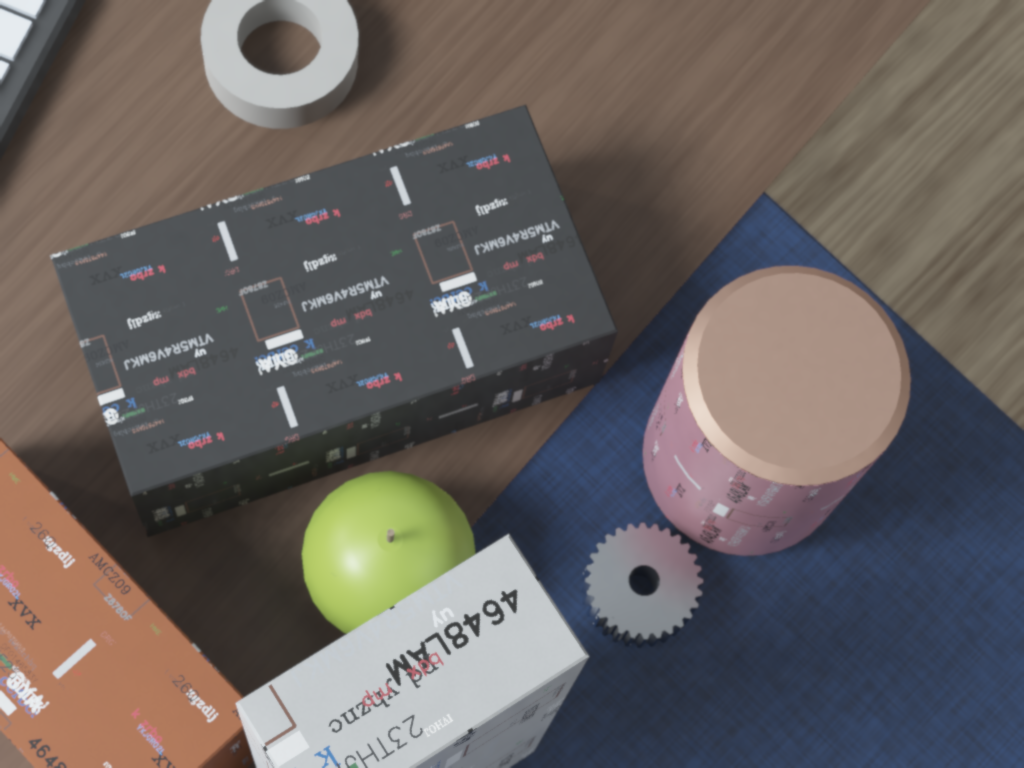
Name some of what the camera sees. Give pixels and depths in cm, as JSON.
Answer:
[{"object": "gear", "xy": [651, 564], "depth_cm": 77.5}]

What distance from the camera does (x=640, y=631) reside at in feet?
2.518

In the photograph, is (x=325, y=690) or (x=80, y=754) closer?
(x=325, y=690)

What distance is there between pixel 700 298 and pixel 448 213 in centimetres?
11.6

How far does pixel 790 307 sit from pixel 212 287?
19.6 centimetres

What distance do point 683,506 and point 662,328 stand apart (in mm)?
82

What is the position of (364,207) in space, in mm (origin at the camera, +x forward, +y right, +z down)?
(759, -51, -61)

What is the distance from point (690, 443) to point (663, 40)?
205 mm

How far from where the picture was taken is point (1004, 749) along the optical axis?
30.80 inches

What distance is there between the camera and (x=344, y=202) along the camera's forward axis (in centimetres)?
75.9

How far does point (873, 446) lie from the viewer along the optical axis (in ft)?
2.288

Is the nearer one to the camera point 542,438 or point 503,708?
point 503,708

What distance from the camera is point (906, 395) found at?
70.5cm

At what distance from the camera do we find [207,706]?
0.688m

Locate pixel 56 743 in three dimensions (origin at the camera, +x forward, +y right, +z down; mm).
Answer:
(681, -141, 112)

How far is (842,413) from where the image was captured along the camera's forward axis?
2.293ft

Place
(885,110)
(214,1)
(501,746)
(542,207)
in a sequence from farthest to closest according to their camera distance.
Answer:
1. (885,110)
2. (214,1)
3. (542,207)
4. (501,746)

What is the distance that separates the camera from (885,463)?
0.811m
